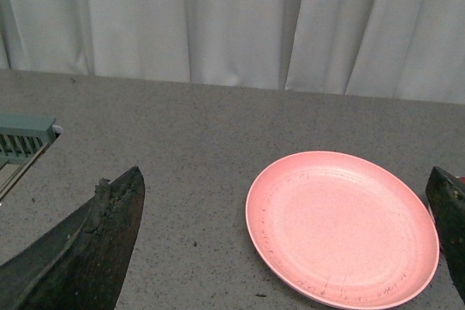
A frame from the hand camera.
Input: In the gripper's camera frame: up or down to point at the plate at (x=342, y=226)?
Output: down
Input: if the hand moves 15 cm straight ahead, does it still fall short of the plate at (x=342, y=226)
(yes/no)
Output: yes
Input: For alignment with the plate at (x=342, y=226), would you move the gripper left or right?
Output: right
